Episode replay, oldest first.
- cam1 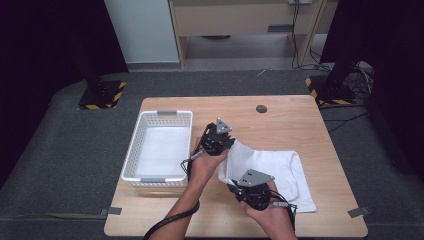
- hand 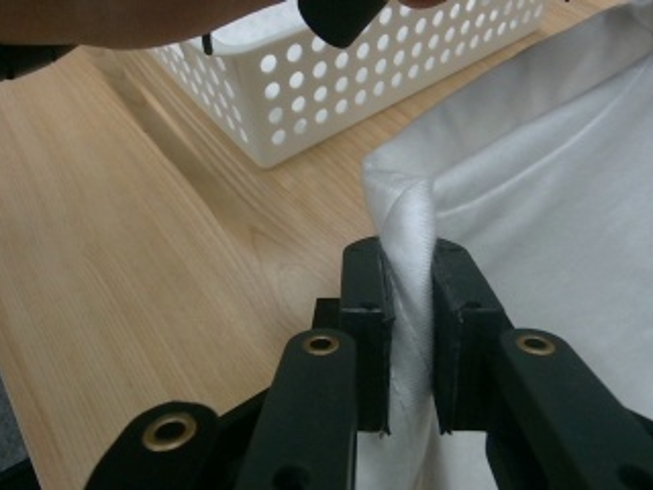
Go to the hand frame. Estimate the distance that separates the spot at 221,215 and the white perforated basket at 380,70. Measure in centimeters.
12.9
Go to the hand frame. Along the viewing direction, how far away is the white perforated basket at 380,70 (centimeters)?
26.7
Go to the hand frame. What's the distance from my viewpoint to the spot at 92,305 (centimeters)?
22.2
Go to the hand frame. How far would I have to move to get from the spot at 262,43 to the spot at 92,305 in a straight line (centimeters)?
14.8
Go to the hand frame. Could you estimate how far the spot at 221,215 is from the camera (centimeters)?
25.2
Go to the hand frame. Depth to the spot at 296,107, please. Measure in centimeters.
24.7
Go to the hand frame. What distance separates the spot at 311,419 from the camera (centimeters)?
5.6
